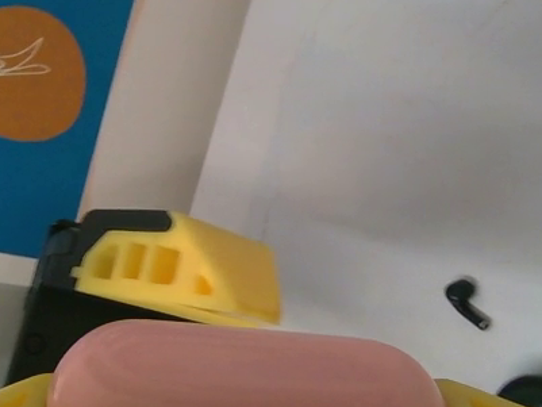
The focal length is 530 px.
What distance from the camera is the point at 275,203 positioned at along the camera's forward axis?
52.1cm

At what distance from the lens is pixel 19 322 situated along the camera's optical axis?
177 millimetres

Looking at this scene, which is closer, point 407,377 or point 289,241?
point 407,377

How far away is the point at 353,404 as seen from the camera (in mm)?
71

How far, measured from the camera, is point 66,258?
0.548 feet

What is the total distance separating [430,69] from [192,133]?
1.414ft

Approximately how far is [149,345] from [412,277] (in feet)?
0.990

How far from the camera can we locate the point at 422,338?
33.5cm

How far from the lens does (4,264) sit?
660mm

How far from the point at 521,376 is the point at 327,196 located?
0.734 ft

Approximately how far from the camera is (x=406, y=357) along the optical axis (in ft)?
0.260

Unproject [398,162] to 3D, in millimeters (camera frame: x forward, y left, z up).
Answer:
(391, -92, 29)

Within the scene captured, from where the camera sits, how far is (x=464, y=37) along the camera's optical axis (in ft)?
1.199

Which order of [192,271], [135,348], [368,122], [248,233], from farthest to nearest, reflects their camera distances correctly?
[248,233] > [368,122] > [192,271] > [135,348]

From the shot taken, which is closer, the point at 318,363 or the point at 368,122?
the point at 318,363

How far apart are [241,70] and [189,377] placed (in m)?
0.623

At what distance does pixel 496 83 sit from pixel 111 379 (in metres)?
0.324

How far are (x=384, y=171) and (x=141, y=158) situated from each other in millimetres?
418

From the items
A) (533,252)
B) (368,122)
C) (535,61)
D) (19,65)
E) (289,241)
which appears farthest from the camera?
(19,65)

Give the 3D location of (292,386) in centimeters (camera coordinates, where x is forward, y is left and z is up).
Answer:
(7.2, -0.3, -2.5)

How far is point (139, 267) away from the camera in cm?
14.5

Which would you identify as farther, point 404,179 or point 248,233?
point 248,233

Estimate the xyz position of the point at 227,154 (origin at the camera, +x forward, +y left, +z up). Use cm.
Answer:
(63.9, 5.2, 5.8)
